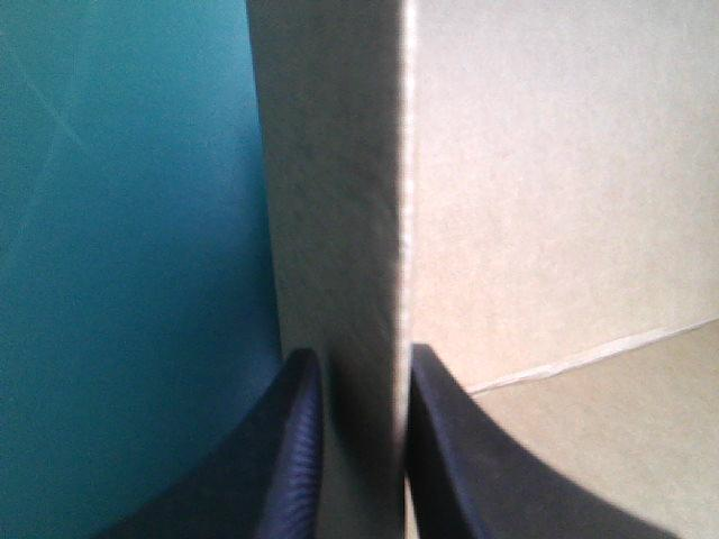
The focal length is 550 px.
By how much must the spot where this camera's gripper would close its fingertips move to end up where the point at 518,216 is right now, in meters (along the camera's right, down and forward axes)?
(0.062, -0.042, 0.098)

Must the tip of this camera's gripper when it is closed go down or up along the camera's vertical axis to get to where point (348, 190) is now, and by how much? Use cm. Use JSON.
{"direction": "up", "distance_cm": 4.0}

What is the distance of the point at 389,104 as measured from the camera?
0.074m

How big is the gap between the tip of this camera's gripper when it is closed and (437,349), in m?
0.107

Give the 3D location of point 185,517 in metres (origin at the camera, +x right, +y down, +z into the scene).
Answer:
(-0.019, 0.031, 0.062)

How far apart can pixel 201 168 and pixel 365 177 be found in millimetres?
207

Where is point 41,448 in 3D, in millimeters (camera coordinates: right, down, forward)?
(-148, 98, 264)

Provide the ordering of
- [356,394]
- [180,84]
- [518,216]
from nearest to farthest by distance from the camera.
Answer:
[356,394] → [518,216] → [180,84]

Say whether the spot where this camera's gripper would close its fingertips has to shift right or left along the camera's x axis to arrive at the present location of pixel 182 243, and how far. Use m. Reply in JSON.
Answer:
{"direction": "left", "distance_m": 0.086}

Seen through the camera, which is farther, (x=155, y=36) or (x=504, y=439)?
(x=155, y=36)

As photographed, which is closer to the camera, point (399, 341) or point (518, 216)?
point (399, 341)

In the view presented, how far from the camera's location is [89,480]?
267mm

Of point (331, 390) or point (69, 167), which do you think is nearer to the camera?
point (331, 390)

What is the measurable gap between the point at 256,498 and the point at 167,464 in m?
0.235

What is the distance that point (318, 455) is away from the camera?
0.338 ft

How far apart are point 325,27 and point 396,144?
0.090 ft

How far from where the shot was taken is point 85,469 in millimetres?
267

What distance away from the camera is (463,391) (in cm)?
9.4

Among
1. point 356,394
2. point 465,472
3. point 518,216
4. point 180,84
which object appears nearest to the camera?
point 465,472

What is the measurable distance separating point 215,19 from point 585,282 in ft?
0.711

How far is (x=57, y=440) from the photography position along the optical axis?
266 mm

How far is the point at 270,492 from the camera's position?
0.221 feet

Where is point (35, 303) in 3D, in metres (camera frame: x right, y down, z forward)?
(-0.150, 0.029, 0.265)

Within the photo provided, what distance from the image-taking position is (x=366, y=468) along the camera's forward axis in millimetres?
110

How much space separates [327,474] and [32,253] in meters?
0.197

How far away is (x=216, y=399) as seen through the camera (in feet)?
0.906

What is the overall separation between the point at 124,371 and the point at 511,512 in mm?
247
